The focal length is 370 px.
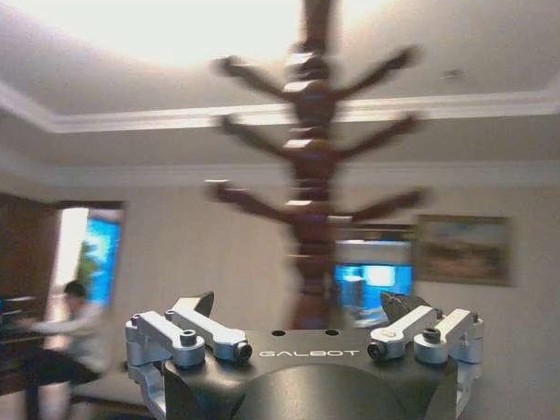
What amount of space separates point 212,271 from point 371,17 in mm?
2547

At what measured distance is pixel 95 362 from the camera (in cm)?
300.9

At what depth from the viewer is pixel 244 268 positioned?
11.172 feet

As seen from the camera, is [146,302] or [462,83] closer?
[462,83]

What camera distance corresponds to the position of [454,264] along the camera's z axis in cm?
302.4

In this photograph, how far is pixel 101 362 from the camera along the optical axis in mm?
3064

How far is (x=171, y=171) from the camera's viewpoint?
12.337 ft

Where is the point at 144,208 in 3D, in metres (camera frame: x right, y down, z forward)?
(-1.417, -0.018, 3.798)

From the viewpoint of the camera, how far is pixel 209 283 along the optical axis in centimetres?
349.5

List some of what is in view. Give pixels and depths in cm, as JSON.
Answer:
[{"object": "stand", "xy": [310, 173], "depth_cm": 53.4}]

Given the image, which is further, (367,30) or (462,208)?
(462,208)

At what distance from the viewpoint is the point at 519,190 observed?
3.03 metres

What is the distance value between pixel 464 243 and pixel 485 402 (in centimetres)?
122.9

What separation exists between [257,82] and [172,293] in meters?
3.38

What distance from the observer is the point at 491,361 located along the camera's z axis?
2866mm

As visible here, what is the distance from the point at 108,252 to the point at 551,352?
12.928 feet

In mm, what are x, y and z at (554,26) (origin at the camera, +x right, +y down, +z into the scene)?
(1299, -871, 1731)

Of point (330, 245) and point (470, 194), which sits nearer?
point (330, 245)
